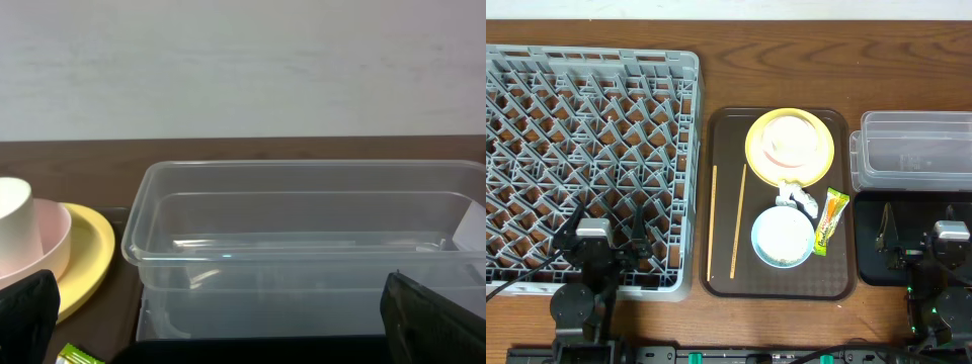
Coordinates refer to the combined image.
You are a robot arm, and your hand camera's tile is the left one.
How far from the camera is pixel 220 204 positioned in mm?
330

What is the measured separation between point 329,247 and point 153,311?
0.205 m

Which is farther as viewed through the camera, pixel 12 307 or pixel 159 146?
pixel 159 146

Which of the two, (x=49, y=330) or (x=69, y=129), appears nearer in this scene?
(x=49, y=330)

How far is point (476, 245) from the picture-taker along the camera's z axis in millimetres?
328

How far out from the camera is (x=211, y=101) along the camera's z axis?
573 mm

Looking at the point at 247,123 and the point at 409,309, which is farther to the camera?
the point at 247,123

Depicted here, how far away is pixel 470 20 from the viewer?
0.546 m

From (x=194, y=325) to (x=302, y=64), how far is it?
45.7 centimetres

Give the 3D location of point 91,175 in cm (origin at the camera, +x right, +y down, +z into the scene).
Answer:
(-22.8, -1.0, 47.8)

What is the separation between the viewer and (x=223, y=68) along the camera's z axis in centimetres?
54.6

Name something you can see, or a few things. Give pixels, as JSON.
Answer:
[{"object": "pink bowl", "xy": [48, 248]}]

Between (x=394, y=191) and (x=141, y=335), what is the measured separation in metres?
0.271

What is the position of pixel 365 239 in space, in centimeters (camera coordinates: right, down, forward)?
(13.3, 6.2, 37.0)

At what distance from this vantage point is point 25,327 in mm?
76

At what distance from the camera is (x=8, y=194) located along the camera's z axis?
0.281 meters

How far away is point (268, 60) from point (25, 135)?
45.9 cm

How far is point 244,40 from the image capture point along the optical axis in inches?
20.77
